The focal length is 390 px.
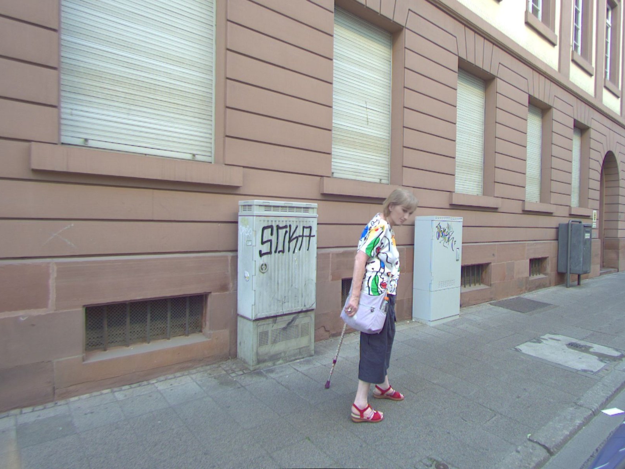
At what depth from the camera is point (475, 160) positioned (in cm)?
709

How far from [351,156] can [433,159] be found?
1515 millimetres

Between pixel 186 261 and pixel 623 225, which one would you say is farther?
pixel 623 225

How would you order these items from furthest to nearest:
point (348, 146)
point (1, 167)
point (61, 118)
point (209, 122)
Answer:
point (348, 146), point (209, 122), point (61, 118), point (1, 167)

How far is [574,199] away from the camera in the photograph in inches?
403

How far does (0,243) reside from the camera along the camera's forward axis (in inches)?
109

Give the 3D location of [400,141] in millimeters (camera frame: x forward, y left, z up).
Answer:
(5484, -1267, 1274)

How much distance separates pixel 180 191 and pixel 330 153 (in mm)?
1853

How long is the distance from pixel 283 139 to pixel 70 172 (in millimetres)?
1991

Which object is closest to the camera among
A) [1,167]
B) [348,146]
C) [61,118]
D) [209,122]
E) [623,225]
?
[1,167]

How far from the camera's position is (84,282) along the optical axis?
3.04m

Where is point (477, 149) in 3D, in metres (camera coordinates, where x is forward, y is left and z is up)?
(7.13, -3.09, 1.54)

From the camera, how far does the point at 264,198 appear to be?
142 inches

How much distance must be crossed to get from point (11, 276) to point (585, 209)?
38.6ft

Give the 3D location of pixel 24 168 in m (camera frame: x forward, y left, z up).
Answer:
(2.83, 2.06, 0.46)

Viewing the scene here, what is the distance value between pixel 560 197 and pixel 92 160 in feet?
31.6

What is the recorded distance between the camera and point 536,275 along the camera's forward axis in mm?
8328

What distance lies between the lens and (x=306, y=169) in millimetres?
4393

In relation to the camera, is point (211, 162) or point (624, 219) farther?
point (624, 219)

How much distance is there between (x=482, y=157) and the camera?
23.7 feet

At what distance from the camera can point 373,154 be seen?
540 cm

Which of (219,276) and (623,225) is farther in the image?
(623,225)

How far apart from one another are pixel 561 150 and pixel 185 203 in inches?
359
